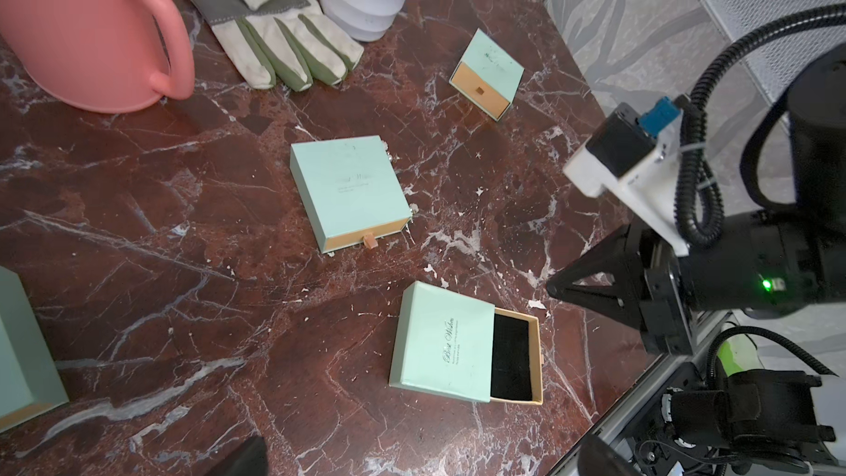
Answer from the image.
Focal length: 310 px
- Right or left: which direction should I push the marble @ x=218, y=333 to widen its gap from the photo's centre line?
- left
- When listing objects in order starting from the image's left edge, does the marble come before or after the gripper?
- before
